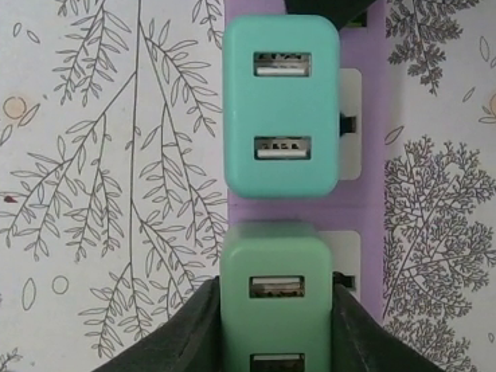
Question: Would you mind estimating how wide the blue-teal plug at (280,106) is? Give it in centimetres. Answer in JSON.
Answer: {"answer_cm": 2.6}

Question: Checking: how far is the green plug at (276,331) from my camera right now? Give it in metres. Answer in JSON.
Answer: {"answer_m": 0.123}

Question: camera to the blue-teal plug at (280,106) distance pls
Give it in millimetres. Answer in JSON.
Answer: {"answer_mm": 117}

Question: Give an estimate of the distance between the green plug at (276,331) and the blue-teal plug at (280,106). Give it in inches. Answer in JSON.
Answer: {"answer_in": 2.0}

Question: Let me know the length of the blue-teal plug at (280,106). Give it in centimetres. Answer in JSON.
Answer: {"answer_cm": 4.0}

